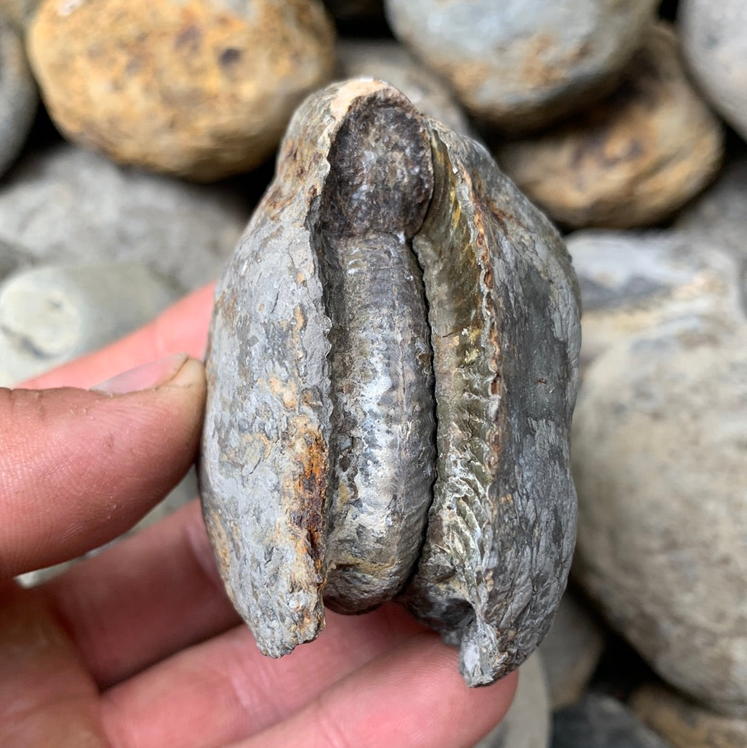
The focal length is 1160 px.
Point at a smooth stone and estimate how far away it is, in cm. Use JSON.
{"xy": [624, 149], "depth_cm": 23.0}
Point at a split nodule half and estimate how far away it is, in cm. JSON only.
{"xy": [393, 389], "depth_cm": 14.4}
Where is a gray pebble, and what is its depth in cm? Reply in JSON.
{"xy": [403, 77], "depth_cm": 23.4}
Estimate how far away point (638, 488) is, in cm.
19.4
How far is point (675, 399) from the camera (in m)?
0.196
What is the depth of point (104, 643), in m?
0.190
